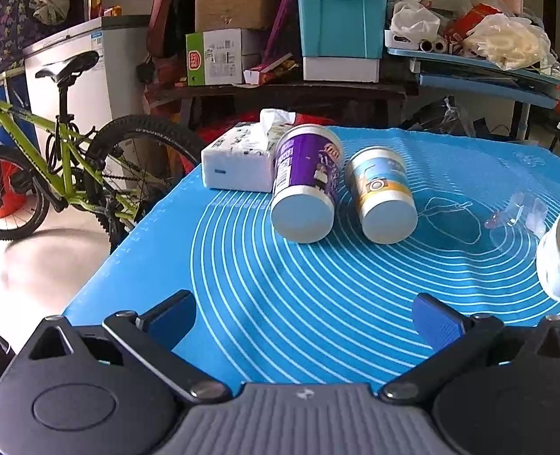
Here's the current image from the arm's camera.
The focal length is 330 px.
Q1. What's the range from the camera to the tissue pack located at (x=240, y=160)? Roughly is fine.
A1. 36 centimeters

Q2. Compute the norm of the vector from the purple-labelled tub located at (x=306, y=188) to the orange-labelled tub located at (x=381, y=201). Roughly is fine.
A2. 6 centimeters

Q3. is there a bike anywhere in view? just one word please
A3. yes

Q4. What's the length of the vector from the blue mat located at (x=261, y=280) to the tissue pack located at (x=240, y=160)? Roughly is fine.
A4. 16 centimeters

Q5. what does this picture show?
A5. a black gripper is facing a couple of labelled tubs and a tissue pack on a blue, white-lined surface in a cluttered room.

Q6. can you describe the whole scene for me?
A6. a blue surface with curved white lines holds two tubs, one with a purple label and one with an orange label, next to a white tissue pack. a clear plastic item and part of a white object are over on the right, and black gripper fingers show at the bottom. behind it all are a green bicycle and some cluttered shelves.

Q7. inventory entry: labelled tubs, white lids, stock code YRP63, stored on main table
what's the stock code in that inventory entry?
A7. the stock code is YRP63.

